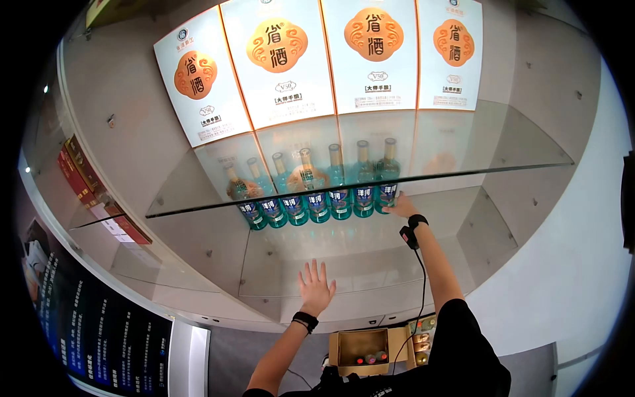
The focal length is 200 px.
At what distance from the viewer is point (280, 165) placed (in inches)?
21.63

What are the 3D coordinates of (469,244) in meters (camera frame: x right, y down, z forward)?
(0.735, 0.218, 0.852)

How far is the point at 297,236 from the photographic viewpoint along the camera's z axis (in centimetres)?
79.8

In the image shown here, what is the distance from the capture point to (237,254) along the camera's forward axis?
599 millimetres

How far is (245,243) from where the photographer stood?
66.6 centimetres

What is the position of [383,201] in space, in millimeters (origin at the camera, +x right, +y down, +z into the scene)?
(184, -3, 657)

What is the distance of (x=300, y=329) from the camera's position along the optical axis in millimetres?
394

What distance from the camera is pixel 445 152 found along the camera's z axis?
0.441 meters

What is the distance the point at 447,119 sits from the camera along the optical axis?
391mm

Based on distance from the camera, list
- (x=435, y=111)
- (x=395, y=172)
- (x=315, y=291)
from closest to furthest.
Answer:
1. (x=435, y=111)
2. (x=315, y=291)
3. (x=395, y=172)

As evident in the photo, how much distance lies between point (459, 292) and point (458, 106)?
402 millimetres

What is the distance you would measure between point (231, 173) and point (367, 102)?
0.431 metres

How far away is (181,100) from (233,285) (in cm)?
51.6

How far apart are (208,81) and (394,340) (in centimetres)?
144.2

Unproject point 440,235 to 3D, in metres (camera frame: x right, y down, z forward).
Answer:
(0.623, 0.186, 0.996)

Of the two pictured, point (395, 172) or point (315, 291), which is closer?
point (315, 291)

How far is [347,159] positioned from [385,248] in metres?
0.472

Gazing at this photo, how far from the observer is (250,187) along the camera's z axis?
1.631 ft

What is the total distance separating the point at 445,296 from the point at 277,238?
0.660 m

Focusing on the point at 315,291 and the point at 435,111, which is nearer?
the point at 435,111

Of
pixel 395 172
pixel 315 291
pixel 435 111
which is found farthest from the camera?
pixel 395 172

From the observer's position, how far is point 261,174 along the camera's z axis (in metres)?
0.575
